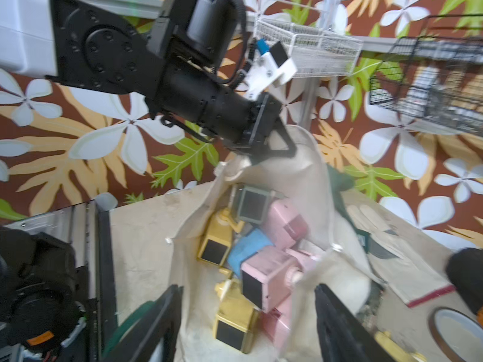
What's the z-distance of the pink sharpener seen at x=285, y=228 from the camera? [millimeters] It's 366 millimetres away.
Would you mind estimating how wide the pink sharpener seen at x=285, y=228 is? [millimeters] It's about 72 millimetres across.
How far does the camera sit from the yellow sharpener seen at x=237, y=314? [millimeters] Around 291 millimetres.
